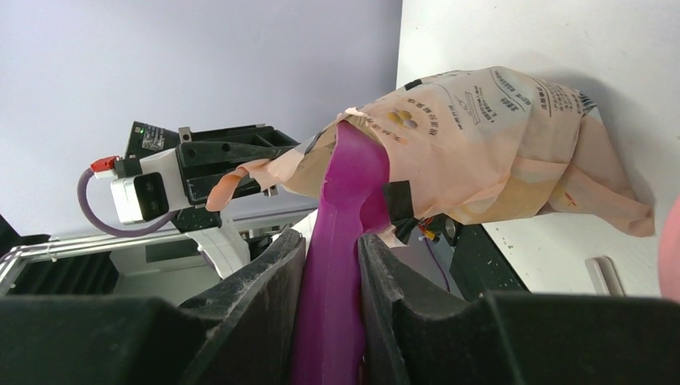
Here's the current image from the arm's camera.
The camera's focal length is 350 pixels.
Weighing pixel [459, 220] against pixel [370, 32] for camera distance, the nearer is pixel [459, 220].
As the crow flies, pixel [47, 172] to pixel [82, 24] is 367 millimetres.
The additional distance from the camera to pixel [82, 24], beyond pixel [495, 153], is 380 millimetres.
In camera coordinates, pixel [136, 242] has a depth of 898 millimetres.
